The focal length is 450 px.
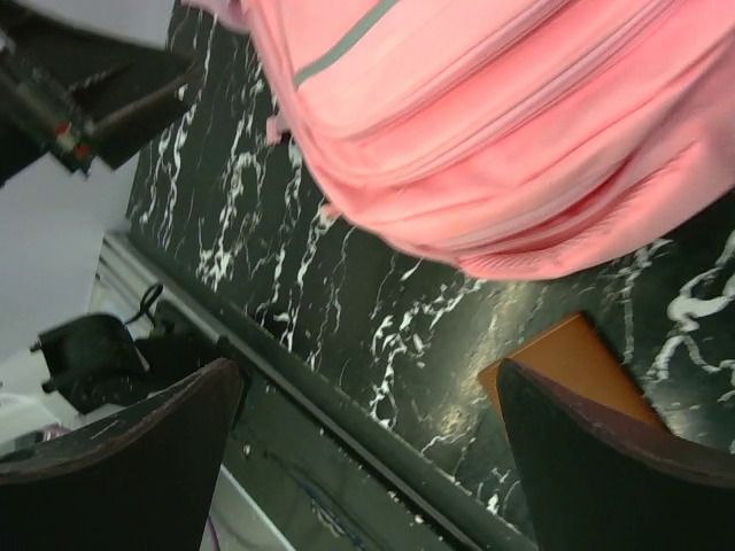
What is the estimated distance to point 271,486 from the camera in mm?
452

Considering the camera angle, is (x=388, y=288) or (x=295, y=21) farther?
(x=388, y=288)

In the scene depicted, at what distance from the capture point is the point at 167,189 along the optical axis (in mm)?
576

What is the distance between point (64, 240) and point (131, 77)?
52.2 cm

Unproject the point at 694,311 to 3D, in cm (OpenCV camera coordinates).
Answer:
(17.6, 1.7, 24.3)

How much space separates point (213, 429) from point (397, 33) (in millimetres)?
206

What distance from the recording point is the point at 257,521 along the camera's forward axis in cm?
46.7

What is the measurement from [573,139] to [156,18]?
0.614m

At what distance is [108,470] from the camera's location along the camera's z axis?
0.225ft

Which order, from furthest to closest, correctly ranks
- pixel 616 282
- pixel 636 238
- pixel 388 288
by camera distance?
pixel 388 288 > pixel 616 282 > pixel 636 238

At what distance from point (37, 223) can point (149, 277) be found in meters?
0.196

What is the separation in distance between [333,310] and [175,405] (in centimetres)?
31.5

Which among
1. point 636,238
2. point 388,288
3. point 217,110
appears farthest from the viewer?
point 217,110

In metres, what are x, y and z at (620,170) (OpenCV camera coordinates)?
(0.106, -0.047, 0.190)

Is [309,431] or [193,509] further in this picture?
[309,431]

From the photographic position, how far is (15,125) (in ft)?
0.819

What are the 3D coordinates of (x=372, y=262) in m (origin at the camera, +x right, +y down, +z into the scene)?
(0.000, -0.015, 0.376)

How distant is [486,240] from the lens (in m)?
0.223

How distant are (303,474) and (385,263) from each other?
22.0cm

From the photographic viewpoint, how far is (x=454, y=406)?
0.332m

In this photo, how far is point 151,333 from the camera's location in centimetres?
49.2

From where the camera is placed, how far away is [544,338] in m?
0.278

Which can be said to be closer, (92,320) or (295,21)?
(295,21)
